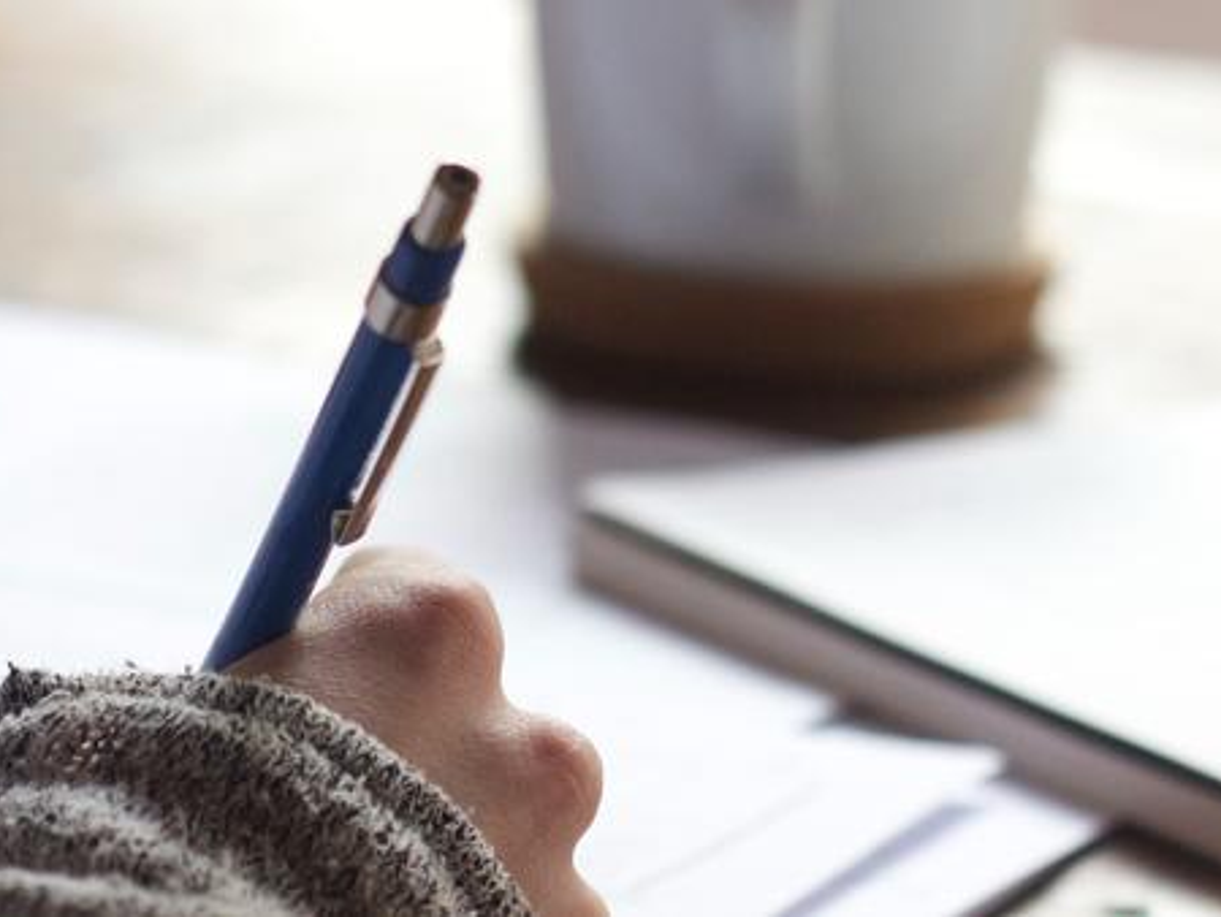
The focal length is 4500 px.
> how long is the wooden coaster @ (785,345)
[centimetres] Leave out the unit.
11.2
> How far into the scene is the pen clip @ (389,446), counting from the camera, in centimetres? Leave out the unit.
63.7
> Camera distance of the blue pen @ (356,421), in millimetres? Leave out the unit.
632
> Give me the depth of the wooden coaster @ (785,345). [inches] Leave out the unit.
38.6
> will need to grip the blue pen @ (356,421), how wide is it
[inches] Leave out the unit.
0.5
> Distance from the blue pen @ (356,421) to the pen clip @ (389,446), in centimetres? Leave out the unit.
0.8
